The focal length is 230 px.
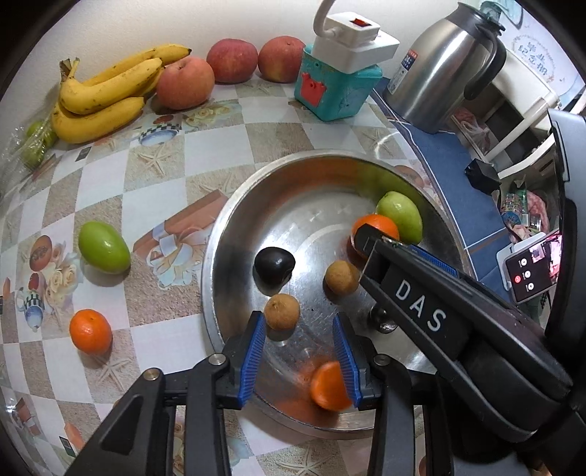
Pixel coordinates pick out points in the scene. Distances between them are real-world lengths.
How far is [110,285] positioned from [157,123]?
0.186 metres

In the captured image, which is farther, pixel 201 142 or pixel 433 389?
pixel 201 142

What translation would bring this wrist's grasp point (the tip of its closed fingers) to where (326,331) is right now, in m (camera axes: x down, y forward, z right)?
(0.022, 0.035, 0.023)

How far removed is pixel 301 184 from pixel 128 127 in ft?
0.755

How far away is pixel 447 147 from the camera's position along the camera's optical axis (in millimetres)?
301

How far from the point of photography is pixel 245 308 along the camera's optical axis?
0.152m

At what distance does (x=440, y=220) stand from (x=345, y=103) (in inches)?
6.65

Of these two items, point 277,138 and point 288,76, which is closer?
point 277,138

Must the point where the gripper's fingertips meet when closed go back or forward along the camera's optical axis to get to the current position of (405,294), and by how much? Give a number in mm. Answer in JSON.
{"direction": "back", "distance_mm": 70}

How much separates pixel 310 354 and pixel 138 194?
20.2 cm

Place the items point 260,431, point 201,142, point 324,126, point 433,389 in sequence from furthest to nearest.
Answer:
point 324,126, point 201,142, point 260,431, point 433,389

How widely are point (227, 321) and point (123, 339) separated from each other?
0.313 feet

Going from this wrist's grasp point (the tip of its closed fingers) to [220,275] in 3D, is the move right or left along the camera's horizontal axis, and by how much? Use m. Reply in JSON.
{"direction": "left", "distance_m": 0.048}

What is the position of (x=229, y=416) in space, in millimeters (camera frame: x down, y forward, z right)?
(117, 130, -49)

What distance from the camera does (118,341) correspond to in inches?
4.98

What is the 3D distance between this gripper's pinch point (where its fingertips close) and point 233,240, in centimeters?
6.6

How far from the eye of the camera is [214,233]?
0.138m

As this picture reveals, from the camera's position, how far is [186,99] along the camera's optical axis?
0.602 ft

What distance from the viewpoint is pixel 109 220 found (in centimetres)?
14.9

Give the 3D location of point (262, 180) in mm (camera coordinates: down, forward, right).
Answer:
(-57, 157, -25)

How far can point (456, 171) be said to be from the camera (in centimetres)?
28.2

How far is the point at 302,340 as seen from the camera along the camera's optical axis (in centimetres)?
16.0

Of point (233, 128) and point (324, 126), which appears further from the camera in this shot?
point (324, 126)

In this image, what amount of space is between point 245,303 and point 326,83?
23.4cm

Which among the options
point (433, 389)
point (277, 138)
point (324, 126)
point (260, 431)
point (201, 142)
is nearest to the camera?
point (433, 389)

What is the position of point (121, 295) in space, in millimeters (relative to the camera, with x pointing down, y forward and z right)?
(30, 138, -140)

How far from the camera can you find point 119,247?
0.128m
